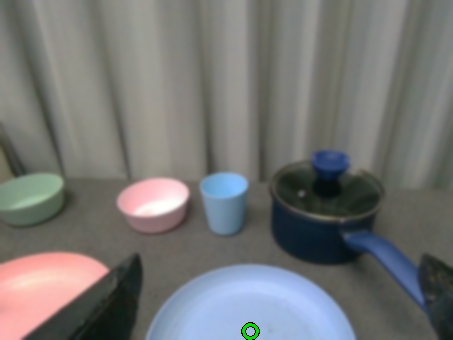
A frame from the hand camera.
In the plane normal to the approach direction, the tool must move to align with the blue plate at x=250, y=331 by 0 centimetres to the left and 28 centimetres down.
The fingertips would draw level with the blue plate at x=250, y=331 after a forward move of 18 centimetres.
